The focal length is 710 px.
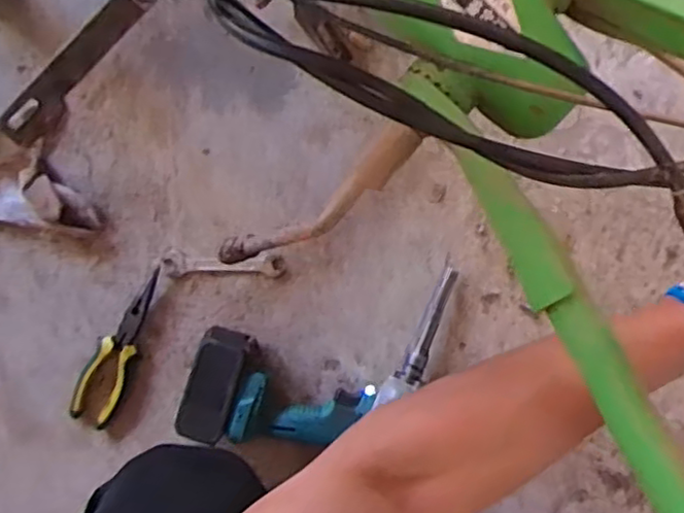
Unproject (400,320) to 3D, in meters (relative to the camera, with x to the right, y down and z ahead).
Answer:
(0.064, 0.070, 0.777)

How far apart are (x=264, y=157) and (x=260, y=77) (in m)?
0.09

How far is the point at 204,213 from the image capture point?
0.77m

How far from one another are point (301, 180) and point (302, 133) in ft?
0.17

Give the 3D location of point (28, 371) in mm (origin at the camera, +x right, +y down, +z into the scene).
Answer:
(-334, 122, 764)

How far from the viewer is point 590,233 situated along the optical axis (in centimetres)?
76.8

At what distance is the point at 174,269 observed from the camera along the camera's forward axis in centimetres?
77.1

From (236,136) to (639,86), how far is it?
44.1 cm

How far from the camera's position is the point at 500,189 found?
36.4cm

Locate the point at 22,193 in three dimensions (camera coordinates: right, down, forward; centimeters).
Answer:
(-32.8, -6.5, 73.7)

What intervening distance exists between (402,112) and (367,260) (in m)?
0.49

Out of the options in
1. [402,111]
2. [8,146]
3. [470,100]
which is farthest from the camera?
[8,146]

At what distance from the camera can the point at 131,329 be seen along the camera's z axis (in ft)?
2.50

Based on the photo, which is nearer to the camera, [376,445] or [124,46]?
[376,445]

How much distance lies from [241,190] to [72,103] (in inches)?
7.74

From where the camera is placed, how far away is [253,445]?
0.72 m

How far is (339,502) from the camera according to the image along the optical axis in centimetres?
39.0

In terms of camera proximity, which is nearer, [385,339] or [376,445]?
[376,445]

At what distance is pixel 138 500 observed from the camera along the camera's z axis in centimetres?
41.4

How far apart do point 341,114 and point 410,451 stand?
0.45 meters

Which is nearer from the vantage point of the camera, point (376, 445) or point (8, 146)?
point (376, 445)

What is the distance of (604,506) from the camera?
0.79 metres

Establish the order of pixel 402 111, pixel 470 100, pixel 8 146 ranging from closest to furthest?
pixel 402 111 < pixel 470 100 < pixel 8 146
